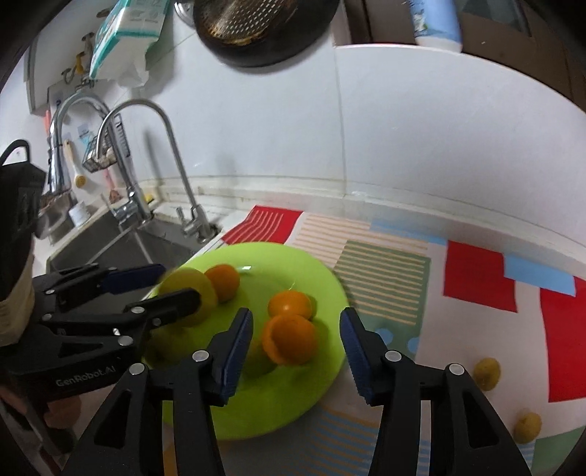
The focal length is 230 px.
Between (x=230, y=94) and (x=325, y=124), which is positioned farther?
(x=230, y=94)

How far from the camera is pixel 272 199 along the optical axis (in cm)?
36.0

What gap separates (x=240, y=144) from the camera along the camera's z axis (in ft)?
1.115

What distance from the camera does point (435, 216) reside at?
0.798 ft

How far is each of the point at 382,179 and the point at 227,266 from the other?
21.8 cm

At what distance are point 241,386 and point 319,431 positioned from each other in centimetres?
7.0

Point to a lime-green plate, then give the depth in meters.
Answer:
[322, 278], 0.219 meters

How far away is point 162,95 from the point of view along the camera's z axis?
1.094ft

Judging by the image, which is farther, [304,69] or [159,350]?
[304,69]

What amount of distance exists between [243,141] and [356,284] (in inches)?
11.17

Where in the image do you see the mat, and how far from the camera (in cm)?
(476, 278), 19.6 cm

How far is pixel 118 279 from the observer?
5.37 inches

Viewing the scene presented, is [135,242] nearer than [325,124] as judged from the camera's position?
No

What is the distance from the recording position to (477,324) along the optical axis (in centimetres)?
16.1

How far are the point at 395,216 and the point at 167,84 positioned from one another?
49.7 cm

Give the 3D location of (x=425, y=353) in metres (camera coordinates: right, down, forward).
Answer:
(0.110, 0.087, 0.155)

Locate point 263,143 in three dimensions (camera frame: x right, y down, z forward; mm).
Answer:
(-52, -168, 319)

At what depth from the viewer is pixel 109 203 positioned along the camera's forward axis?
736 mm

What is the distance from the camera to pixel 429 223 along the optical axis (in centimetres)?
25.1

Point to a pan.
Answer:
[264,29]
